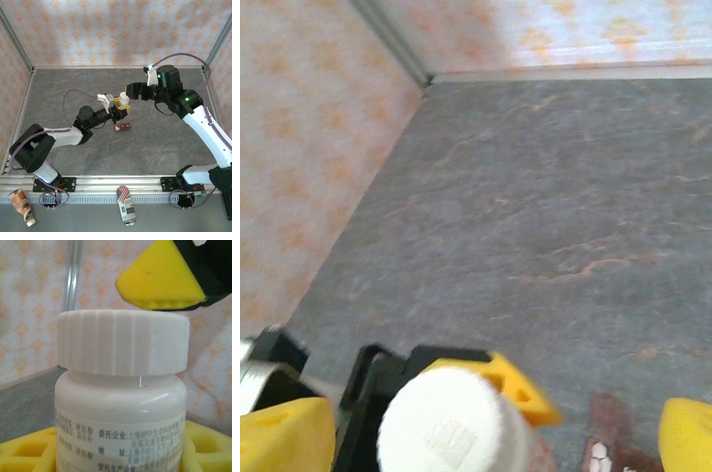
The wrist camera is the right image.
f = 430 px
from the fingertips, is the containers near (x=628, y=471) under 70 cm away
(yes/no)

Yes

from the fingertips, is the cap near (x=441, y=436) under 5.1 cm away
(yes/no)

Yes

